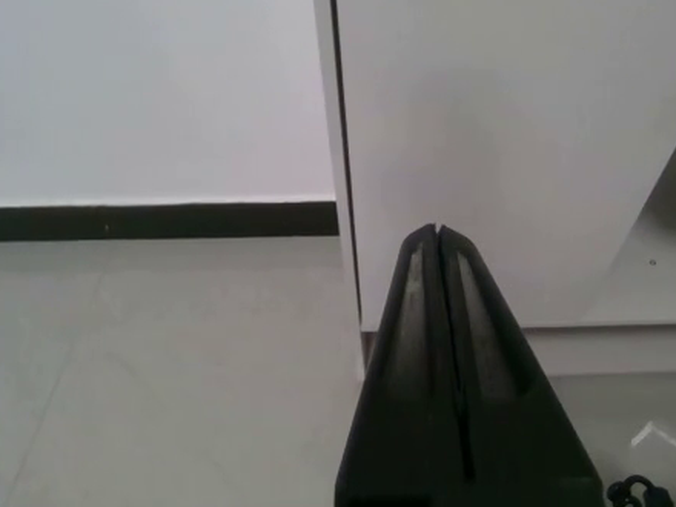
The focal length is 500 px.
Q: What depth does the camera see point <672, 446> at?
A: 61.8 cm.
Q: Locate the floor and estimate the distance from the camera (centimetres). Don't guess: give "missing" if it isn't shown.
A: <106, 383>, 75.1 cm
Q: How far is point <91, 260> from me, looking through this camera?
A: 88.7 cm.
